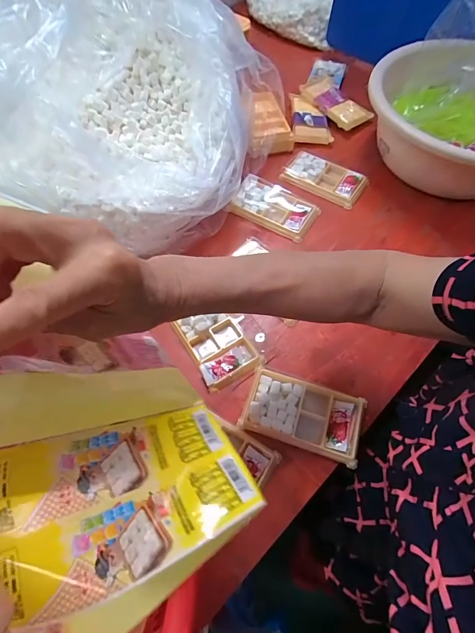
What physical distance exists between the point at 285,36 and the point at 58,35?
730mm

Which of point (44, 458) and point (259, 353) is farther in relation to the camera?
point (259, 353)

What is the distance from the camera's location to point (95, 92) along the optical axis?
52.4cm

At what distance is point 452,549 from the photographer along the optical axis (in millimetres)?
236

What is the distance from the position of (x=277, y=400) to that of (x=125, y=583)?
257 mm

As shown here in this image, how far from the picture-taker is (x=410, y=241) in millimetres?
541

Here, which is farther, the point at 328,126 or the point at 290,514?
the point at 328,126

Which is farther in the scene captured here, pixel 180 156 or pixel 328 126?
pixel 328 126

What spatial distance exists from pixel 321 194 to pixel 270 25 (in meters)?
0.603

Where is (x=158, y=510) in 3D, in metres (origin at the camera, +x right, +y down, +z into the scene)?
(-0.047, 0.116, 0.205)

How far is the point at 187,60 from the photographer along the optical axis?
0.534 meters

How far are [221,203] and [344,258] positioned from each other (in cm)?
23.4

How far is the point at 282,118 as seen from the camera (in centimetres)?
63.2

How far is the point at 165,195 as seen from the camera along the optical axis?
433mm

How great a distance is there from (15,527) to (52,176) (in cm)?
37.7

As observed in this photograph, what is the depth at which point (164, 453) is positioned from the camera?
0.229 m

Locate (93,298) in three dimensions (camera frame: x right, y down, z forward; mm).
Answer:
(-66, -8, 158)

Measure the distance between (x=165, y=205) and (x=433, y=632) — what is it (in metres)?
0.461

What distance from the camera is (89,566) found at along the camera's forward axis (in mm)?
168

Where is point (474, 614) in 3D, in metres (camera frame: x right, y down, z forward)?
(0.140, 0.176, 0.202)

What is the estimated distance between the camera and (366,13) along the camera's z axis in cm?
76.5

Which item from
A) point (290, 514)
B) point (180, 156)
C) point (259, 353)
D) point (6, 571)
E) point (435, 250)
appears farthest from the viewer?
point (435, 250)

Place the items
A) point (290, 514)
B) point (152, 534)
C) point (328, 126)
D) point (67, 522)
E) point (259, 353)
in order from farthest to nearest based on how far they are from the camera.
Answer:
1. point (328, 126)
2. point (259, 353)
3. point (290, 514)
4. point (152, 534)
5. point (67, 522)
